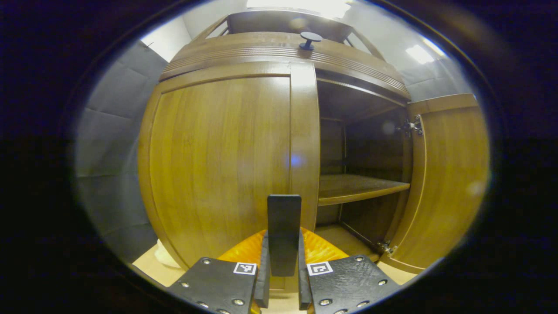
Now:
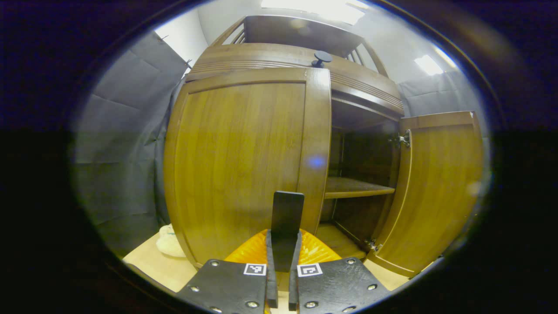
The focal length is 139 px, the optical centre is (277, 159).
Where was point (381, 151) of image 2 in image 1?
[389, 141]
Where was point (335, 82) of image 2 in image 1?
[332, 64]
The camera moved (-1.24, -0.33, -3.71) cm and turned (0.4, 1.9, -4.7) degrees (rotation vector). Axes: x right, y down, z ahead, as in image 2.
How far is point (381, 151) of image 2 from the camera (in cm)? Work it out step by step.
Same point in image 1: (389, 141)
Lens distortion: too large to triangulate
Estimated depth ≈ 35.1 cm
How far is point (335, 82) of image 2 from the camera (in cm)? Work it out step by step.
Same point in image 1: (332, 64)
Lens distortion: too large to triangulate
Estimated depth ≈ 19.9 cm
